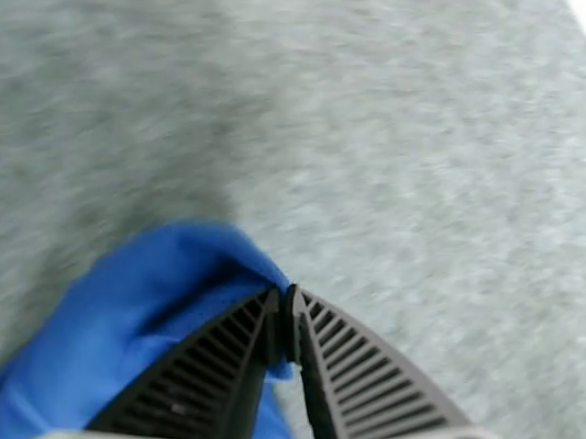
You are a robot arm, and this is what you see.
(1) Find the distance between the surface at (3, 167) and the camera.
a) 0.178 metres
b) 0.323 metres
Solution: a)
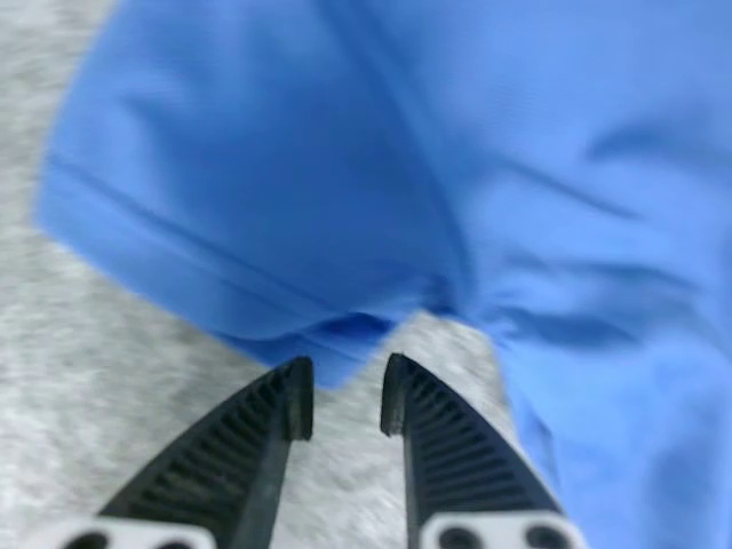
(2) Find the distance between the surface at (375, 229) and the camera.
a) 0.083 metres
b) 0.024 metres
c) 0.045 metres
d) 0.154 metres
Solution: d)
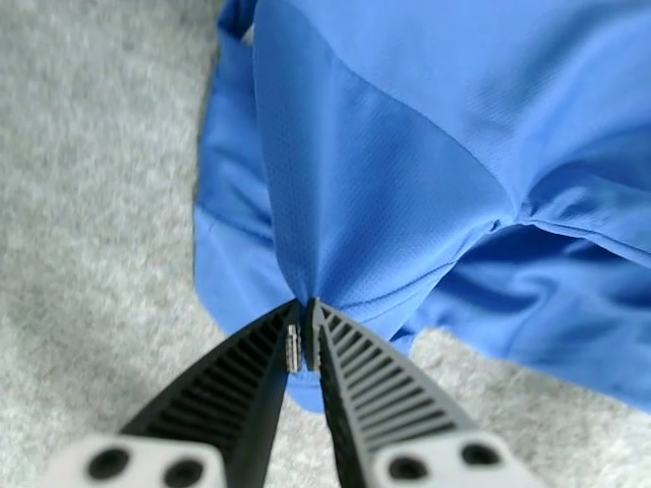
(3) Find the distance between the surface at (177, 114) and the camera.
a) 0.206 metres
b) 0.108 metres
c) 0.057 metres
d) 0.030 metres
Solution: a)
